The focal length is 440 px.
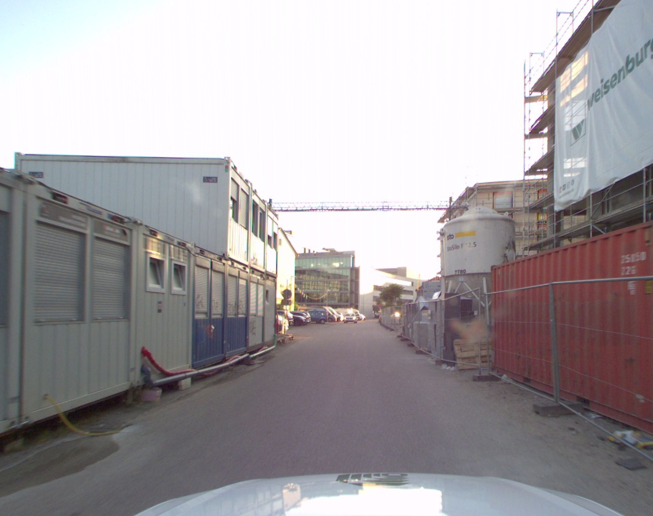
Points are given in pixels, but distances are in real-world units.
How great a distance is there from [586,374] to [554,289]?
1624 mm

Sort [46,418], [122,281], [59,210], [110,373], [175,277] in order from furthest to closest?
[175,277] > [122,281] > [110,373] > [59,210] > [46,418]

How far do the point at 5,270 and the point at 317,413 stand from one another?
4453mm

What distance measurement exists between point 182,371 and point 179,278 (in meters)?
1.95

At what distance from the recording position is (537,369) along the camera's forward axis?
7768 millimetres

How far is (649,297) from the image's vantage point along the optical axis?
4881 mm

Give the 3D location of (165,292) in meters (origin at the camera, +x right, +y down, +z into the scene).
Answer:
(-3.08, 0.70, 8.76)

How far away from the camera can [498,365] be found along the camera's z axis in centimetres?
962

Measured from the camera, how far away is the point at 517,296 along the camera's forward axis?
8732 millimetres

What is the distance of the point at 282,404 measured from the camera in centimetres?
778

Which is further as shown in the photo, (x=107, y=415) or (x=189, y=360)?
(x=189, y=360)

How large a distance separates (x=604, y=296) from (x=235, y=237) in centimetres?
1032

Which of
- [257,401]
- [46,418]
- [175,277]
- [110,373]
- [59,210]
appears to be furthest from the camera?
[175,277]

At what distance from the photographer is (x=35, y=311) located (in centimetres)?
547

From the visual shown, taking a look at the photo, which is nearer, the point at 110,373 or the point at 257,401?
the point at 110,373

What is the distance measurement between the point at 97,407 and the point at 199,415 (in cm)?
145

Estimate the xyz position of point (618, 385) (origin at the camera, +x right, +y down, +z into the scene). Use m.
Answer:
(3.90, 1.68, 5.33)

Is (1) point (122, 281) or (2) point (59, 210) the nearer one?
(2) point (59, 210)

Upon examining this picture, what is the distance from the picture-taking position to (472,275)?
44.9ft

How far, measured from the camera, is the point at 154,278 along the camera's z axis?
836 centimetres

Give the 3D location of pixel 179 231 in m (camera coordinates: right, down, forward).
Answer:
(-3.90, -0.64, 12.40)

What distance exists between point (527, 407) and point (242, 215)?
34.4 ft

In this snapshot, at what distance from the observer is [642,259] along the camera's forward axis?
5016mm
